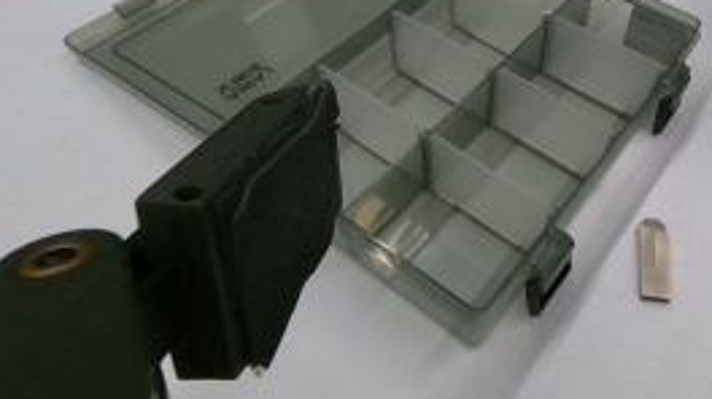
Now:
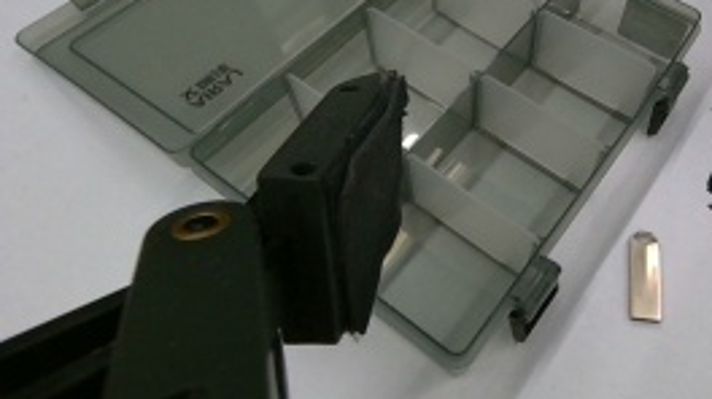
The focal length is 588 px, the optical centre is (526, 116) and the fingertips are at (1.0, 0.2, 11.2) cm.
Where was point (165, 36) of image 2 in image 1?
[202, 40]
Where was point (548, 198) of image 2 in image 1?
[559, 187]
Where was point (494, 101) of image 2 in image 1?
[509, 95]
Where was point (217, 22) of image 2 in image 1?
[249, 29]
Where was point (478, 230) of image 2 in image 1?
[493, 215]
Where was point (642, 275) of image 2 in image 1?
[652, 258]
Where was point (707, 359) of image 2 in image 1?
out of view
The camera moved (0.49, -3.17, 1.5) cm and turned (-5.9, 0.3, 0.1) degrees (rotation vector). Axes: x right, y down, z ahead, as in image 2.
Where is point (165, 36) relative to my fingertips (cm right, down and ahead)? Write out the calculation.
In image 1: (202, 40)
Lens distortion: small
Without the rotation = (202, 40) rotated by (5.9, -0.3, -0.1) degrees = (192, -22)
Disparity in y = -22 − 36 = -58 px
Pixels from centre = -22 − 116 = -138 px
Depth = (focal length × move down − pixels from centre × move ahead) ÷ disparity = (588 × (-3.17) − (-138) × 1.5) ÷ (-58) = (-1863.96 − (-207)) ÷ (-58) = -1656.96 ÷ (-58) = 28.6 cm
Right of the camera ≈ -17.7 cm
Down from the camera ≈ -3.9 cm
From the fingertips = (right, down, depth) − fingertips = (-17.7, -3.9, 28.6) − (1.0, 0.2, 11.2) = (-18.7, -4.1, 17.4) cm
Is that point where the fingertips would close? no
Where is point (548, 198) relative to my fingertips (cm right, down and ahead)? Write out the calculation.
In image 1: (559, 187)
Lens distortion: small
Without the rotation = (559, 187) rotated by (5.9, -0.3, -0.1) degrees = (556, 126)
Disparity in y = 126 − 198 = -72 px
Pixels from centre = 126 − 116 = 10 px
Depth = (focal length × move down − pixels from centre × move ahead) ÷ disparity = (588 × (-3.17) − 10 × 1.5) ÷ (-72) = (-1863.96 − 15) ÷ (-72) = -1878.96 ÷ (-72) = 26.1 cm
Right of the camera = (x − centre x) × depth ÷ focal length = (548 − 526) × 26.1 ÷ 588 = 1.0 cm
Down from the camera = (y − centre y) × depth ÷ focal length = (198 − 116) × 26.1 ÷ 588 = 3.6 cm
From the fingertips = (right, down, depth) − fingertips = (1.0, 3.6, 26.1) − (1.0, 0.2, 11.2) = (0.0, 3.4, 14.9) cm
Is that point where the fingertips would close? no
